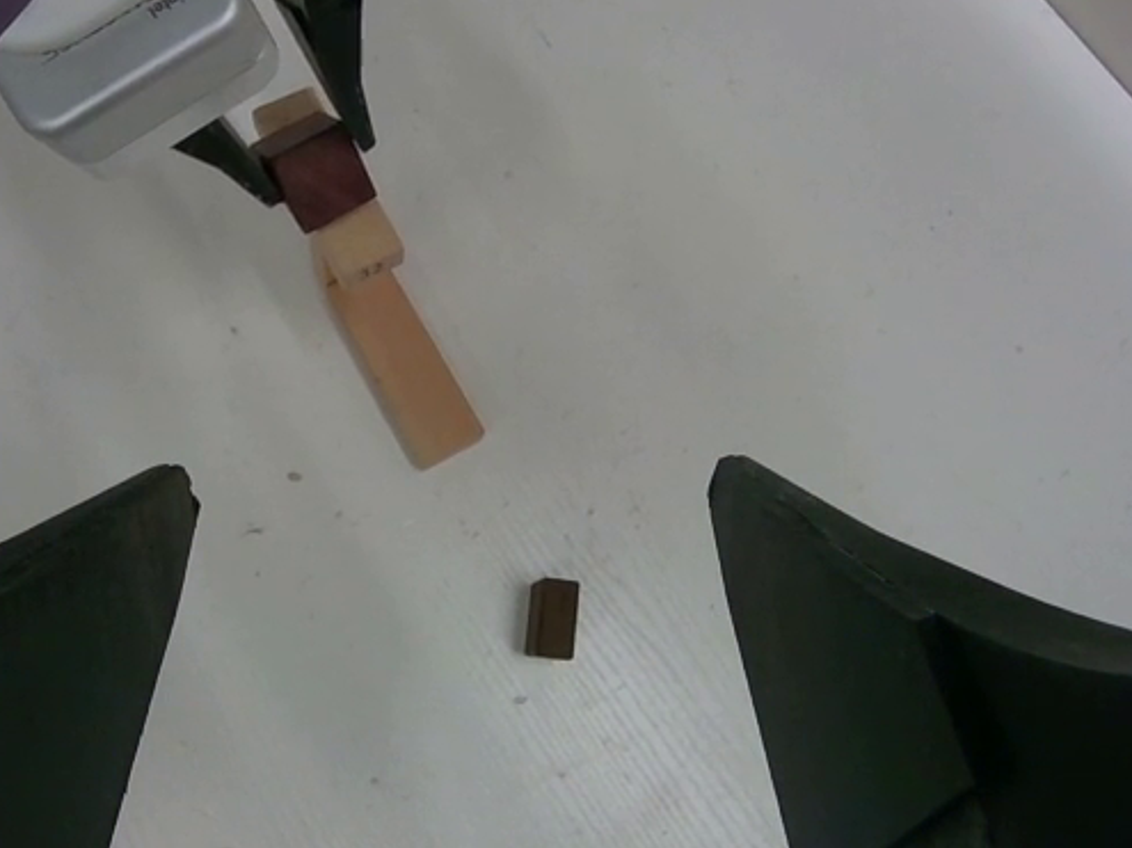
Which direction, right or left, would a robot push the small dark block @ (x=552, y=597) to get it to the dark reddish-brown block @ (x=312, y=158)?
1) right 2) left
2)
Is the dark reddish-brown block @ (x=312, y=158) too wide for a 1.5 cm grip?
1) No 2) Yes
2)
Tell me if the dark reddish-brown block @ (x=312, y=158) is up or down from the small dark block @ (x=552, y=597) in this photo.
1) down 2) up
2)
